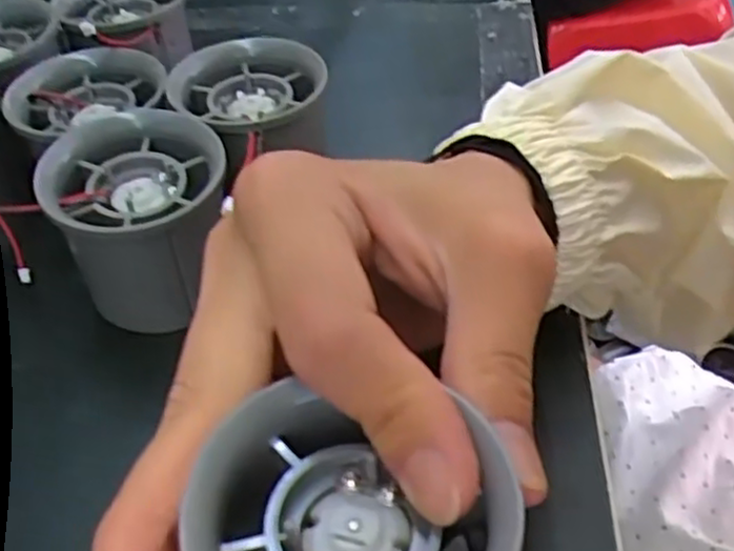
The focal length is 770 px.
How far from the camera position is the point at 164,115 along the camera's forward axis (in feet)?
0.83

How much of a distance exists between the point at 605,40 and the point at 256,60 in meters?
0.83

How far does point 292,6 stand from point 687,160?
26.7 cm

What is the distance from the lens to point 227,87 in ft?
0.94

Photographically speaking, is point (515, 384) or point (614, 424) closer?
point (515, 384)

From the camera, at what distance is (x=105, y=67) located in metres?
0.29

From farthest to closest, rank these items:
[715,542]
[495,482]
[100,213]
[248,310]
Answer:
[715,542] → [100,213] → [248,310] → [495,482]

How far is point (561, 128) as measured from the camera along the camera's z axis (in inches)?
8.75

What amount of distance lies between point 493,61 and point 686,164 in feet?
0.54

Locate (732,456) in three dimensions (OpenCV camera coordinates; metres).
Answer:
(0.198, 0.098, 0.416)

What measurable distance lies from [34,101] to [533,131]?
0.596 ft

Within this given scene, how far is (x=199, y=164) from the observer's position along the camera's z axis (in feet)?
0.82

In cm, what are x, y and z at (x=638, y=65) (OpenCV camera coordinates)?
(8.4, -6.5, 23.7)

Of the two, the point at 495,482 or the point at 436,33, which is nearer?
the point at 495,482

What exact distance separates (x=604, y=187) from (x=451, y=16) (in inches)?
8.71

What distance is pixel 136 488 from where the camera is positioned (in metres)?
0.14

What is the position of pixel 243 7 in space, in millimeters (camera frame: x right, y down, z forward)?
(-70, -151, 433)

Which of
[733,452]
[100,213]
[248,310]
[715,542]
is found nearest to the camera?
[248,310]

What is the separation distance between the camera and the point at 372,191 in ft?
0.54

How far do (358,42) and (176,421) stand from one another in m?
0.29

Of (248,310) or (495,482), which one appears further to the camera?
(248,310)

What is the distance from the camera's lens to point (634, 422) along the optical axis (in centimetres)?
42.7

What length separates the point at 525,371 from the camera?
0.15 metres
